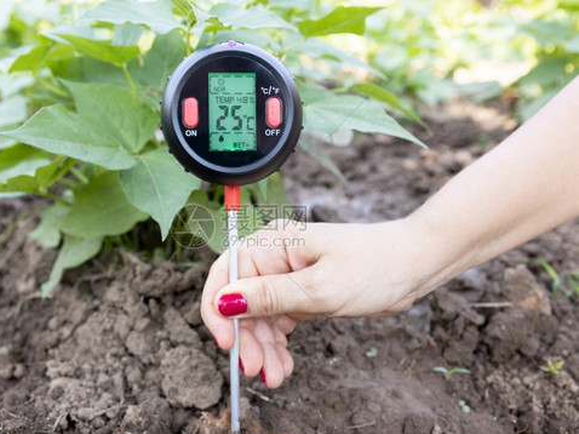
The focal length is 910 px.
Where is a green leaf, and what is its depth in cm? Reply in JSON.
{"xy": [73, 137], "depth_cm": 54.8}
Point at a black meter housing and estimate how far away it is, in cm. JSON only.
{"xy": [231, 114], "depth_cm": 50.8}
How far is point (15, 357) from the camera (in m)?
0.63
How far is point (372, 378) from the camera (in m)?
0.60
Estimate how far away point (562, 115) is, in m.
0.53
